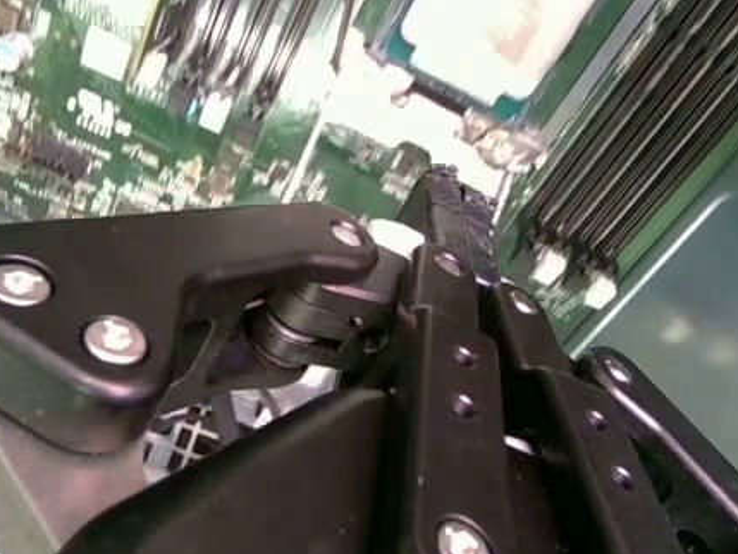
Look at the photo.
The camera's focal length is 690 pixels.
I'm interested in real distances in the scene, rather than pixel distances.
Q1. What's the spatial distance between the spot at <580, 190> and the spot at <640, 439>?
A1. roughly 0.124 m

Q2. Compute the depth of the spot at <637, 267> in camera coordinates.
A2. I'd estimate 0.234 m.

Q3. Estimate the real-world distance between the spot at <79, 458> and the spot at <356, 363>.
A3. Roughly 0.053 m.

Q4. Camera distance of the spot at <580, 190>?
A4. Estimated at 0.217 m.

Q5. Which has the larger distance to the camera, the spot at <640, 439> or the spot at <148, 362>?
A5. Farther: the spot at <640, 439>

Q6. The spot at <604, 332> or the spot at <79, 458>: which one is farther away from the camera?
A6. The spot at <604, 332> lies farther out.

Q7. Tell me if the spot at <356, 363> is nearer to the camera than 0.26 m.
A7. Yes.

Q8. What's the as-the-crow-flies distance from the spot at <604, 332> to the spot at <148, 362>?
A8. The distance is about 0.201 m.

